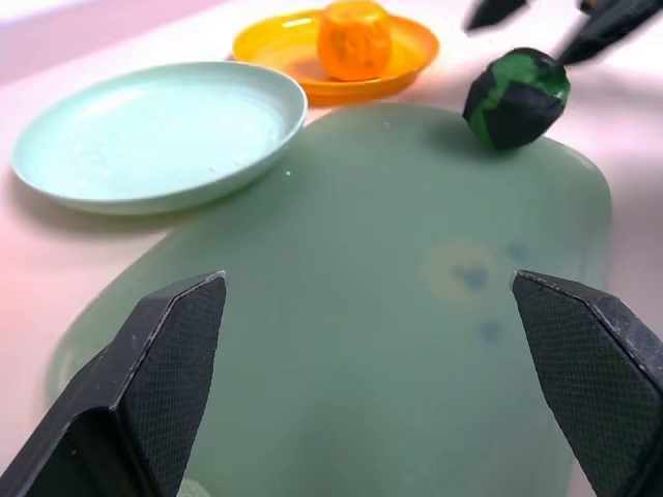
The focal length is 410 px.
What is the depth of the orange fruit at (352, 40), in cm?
34.4
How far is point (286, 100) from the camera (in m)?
0.312
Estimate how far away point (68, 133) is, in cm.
29.2
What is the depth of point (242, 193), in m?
0.245
